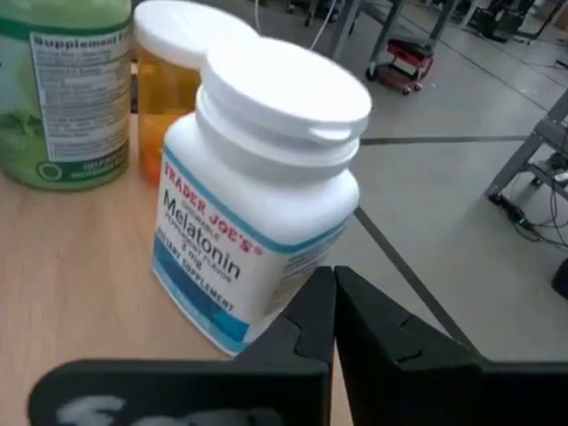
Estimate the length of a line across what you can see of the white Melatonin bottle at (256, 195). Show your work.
Actual size ≈ 4.8 cm
Edges: (164, 150), (338, 235)
Size in the image = √((338 − 164)² + (235 − 150)²) = 194 px
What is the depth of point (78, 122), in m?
0.129
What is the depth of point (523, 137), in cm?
335.8
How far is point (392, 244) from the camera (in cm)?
179.7
